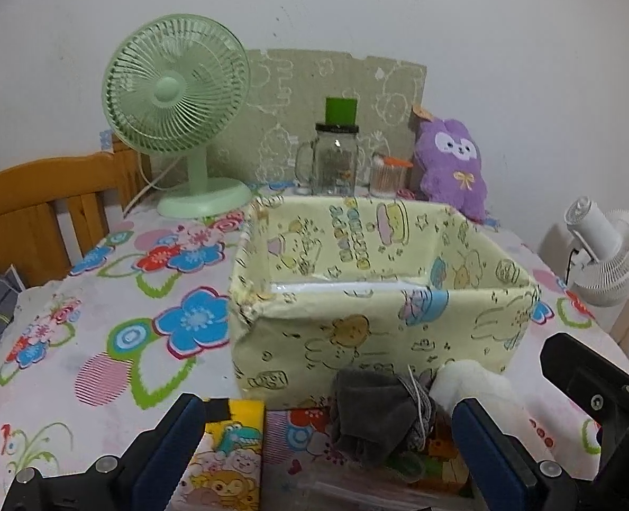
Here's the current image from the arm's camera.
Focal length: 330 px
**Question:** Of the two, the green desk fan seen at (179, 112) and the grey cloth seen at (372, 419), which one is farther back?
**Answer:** The green desk fan

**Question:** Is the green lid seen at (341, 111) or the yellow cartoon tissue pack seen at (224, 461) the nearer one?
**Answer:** The yellow cartoon tissue pack

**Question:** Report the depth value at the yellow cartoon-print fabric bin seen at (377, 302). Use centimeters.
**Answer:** About 15.8 cm

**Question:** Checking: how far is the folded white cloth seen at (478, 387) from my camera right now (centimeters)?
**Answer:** About 16.5 cm

